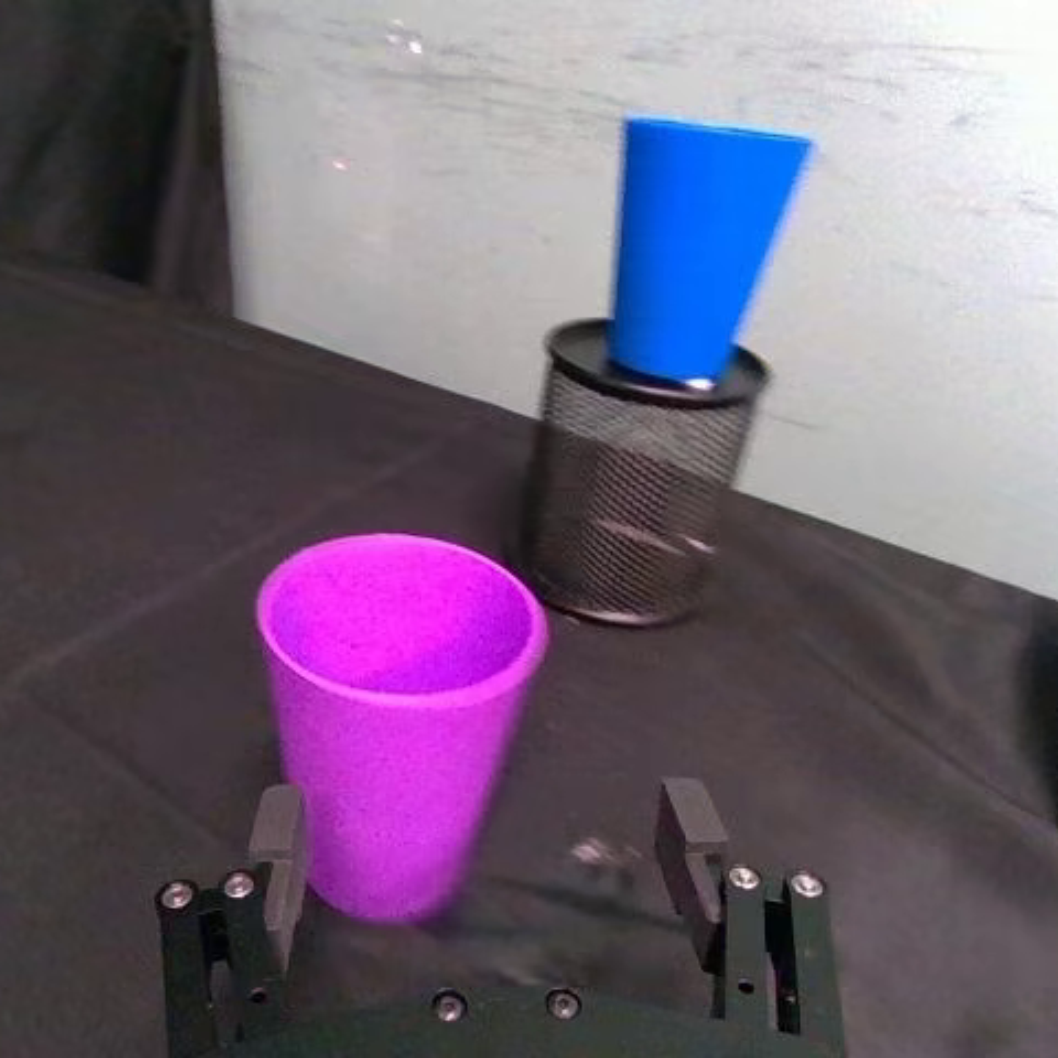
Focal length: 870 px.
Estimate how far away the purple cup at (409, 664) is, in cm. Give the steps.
Real size ≈ 9.3 cm
Edges: (386, 535), (451, 895)
Size in the image = √((451 − 386)² + (895 − 535)²) = 366 px
Depth = focal length × real size / size in the image = 870 × 9.3 / 366 = 22.1 cm
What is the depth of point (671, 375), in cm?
31.1
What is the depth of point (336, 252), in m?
0.91
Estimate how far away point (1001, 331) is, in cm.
58.0
